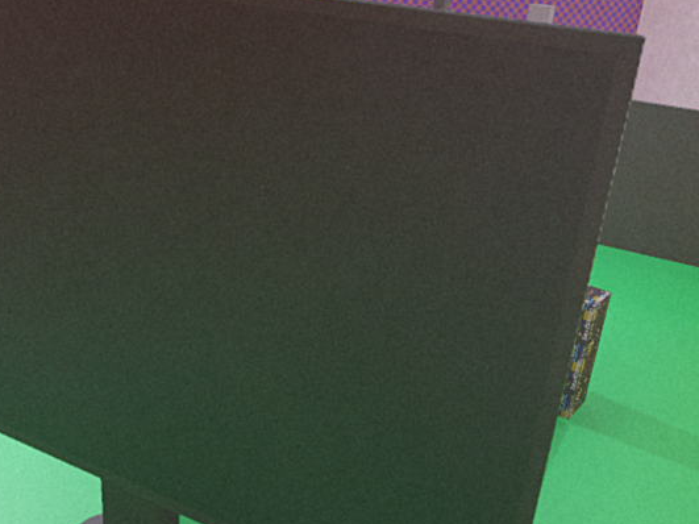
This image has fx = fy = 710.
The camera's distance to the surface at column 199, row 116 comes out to 391 millimetres.
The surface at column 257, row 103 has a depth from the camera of 372 millimetres.
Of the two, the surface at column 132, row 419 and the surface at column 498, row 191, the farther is the surface at column 132, row 419.
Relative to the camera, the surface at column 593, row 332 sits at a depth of 869 millimetres.
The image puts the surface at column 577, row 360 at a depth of 874 millimetres.
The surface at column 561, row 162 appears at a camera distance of 313 millimetres.
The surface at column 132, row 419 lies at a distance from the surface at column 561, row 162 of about 343 millimetres.
